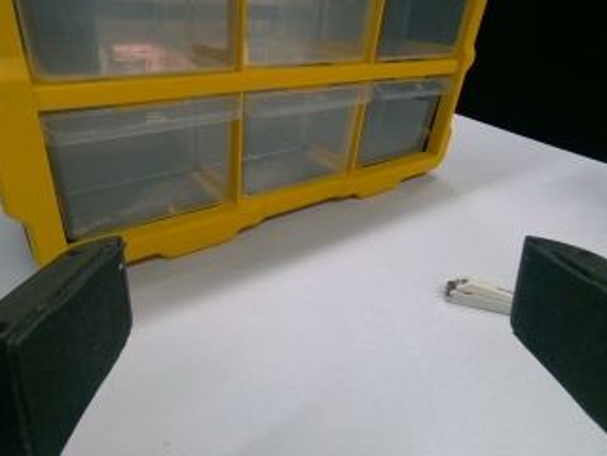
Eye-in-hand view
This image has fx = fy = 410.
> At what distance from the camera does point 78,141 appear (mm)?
205 mm
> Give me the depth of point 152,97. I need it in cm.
22.5 cm
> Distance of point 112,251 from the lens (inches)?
3.3 in
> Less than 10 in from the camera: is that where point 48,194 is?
Yes
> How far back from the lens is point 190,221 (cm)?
28.1 cm
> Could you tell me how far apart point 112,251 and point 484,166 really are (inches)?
19.7 in
